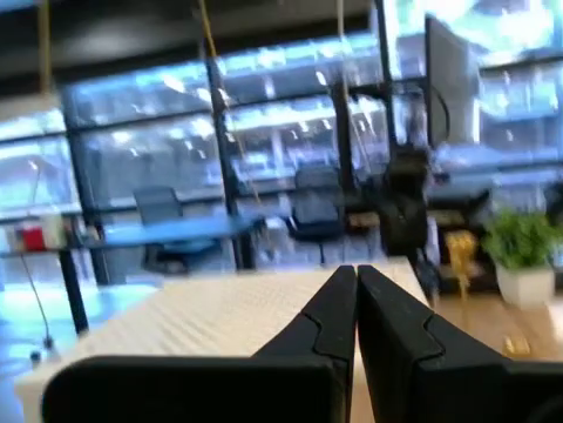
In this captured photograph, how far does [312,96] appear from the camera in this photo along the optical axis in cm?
341.1

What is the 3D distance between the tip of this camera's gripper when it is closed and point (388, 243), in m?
0.480

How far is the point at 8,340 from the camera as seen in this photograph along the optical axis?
3.098m

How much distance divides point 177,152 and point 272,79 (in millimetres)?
1171

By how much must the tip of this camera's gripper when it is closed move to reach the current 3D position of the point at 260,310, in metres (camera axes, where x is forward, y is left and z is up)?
(0.269, 0.040, -0.078)

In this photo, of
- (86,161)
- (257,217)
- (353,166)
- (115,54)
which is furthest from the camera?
(86,161)

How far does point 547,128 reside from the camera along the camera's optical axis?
294.7cm

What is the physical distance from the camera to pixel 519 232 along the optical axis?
590 mm

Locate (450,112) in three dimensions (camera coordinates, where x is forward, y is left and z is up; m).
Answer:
(1.149, -0.534, 0.312)

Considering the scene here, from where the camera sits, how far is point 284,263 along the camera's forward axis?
353.8 centimetres

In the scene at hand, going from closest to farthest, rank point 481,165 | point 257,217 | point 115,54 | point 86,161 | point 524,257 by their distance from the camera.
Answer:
1. point 524,257
2. point 257,217
3. point 481,165
4. point 115,54
5. point 86,161

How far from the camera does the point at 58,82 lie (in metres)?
3.699

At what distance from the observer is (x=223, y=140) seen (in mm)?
3683

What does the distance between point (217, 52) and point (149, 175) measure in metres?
1.410

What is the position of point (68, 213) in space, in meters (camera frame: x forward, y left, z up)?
(4.191, 2.216, -0.020)

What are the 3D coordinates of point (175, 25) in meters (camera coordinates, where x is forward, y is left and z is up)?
(3.314, 0.887, 1.575)

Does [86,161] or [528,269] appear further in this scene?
[86,161]

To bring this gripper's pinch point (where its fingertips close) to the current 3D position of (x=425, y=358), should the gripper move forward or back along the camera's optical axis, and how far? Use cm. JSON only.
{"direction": "back", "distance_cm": 5.2}

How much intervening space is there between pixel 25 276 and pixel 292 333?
502.3cm

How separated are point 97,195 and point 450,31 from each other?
12.580ft

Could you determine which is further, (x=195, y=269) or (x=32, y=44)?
(x=32, y=44)

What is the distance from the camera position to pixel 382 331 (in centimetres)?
7.3

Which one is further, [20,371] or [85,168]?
[85,168]

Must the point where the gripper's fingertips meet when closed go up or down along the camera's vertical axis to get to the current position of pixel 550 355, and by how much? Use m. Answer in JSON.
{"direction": "down", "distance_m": 0.172}

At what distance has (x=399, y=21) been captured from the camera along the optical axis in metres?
3.100

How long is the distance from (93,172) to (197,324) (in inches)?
164.03

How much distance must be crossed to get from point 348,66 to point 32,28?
9.395ft
